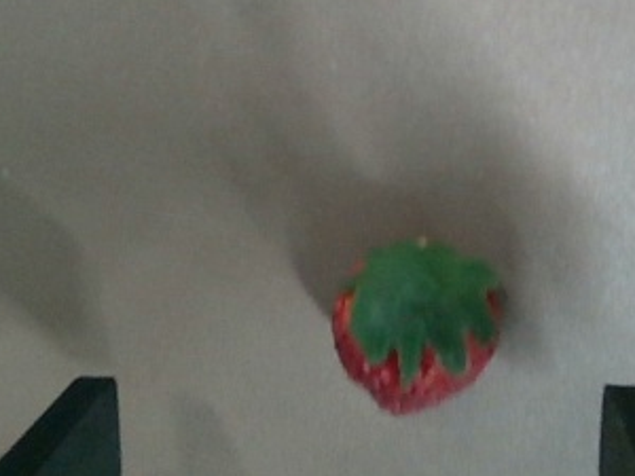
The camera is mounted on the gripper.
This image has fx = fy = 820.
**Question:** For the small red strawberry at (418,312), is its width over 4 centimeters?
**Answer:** no

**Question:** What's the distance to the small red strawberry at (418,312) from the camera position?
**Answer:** approximately 14.3 centimeters

